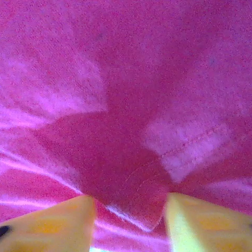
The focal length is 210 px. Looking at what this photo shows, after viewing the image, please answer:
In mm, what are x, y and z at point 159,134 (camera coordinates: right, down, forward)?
(14, 3, 87)

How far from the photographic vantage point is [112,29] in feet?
0.26

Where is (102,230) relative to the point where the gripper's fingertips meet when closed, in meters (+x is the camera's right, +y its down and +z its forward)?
(-0.015, 0.022, 0.018)

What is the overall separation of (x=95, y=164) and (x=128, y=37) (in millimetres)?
57

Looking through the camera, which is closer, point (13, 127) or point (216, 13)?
point (216, 13)

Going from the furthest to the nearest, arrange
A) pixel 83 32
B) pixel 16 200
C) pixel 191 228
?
pixel 16 200
pixel 83 32
pixel 191 228

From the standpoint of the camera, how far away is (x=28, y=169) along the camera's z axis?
11.0 centimetres

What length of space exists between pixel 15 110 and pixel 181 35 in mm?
78

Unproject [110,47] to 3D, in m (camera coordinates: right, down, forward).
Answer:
(-0.006, -0.031, 0.082)

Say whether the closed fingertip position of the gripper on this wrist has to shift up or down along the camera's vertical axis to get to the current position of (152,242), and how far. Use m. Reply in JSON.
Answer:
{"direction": "down", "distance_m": 0.026}

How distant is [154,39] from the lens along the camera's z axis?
7.7 centimetres

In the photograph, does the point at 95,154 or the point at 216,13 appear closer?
the point at 216,13

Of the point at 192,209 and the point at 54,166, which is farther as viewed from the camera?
the point at 54,166

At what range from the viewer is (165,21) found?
2.89 inches

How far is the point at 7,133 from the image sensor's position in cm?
10.0

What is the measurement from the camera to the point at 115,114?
8.9 cm

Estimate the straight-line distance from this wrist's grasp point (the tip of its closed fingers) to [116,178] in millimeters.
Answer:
13

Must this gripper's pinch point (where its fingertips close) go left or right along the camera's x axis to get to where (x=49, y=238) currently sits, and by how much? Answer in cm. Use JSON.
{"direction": "left", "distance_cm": 2.4}

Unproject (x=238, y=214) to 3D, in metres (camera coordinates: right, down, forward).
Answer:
(0.039, 0.030, 0.069)

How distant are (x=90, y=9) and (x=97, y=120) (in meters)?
0.04

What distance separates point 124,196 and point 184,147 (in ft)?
0.12

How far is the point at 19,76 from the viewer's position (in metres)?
0.09

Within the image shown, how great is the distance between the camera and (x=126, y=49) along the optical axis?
3.18 inches

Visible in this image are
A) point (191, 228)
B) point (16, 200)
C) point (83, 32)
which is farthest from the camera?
point (16, 200)

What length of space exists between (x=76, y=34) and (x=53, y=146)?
5.0cm

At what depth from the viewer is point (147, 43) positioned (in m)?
0.08

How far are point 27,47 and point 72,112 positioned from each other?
0.113ft
